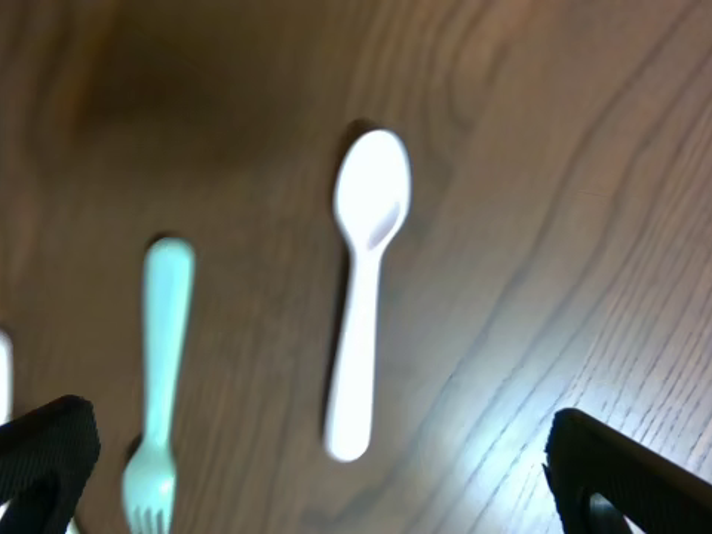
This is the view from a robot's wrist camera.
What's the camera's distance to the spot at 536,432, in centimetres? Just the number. 24.8
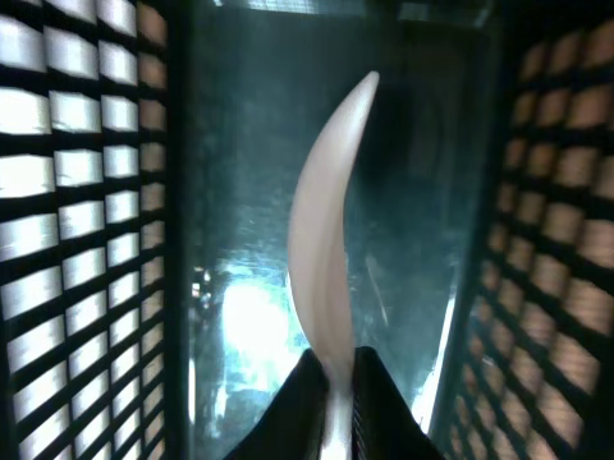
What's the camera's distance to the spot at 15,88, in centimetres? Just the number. 8.4
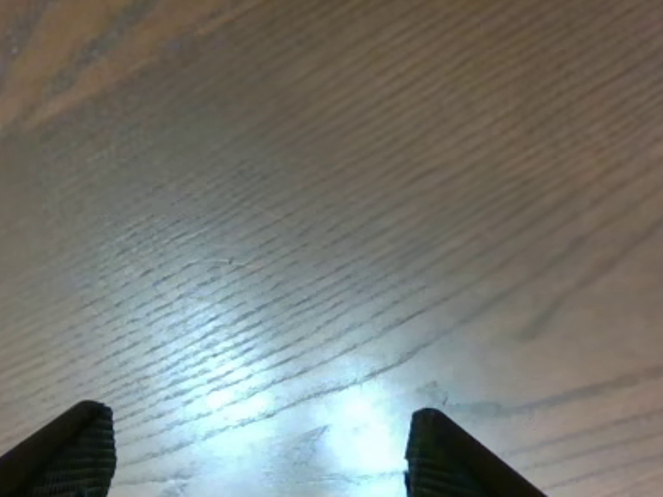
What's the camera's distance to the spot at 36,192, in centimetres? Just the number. 21.3
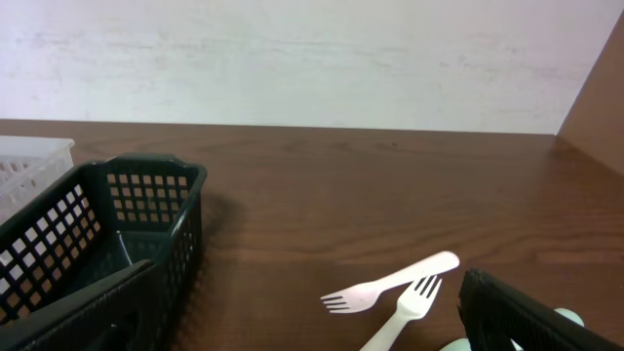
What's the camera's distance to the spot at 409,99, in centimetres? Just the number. 60.0
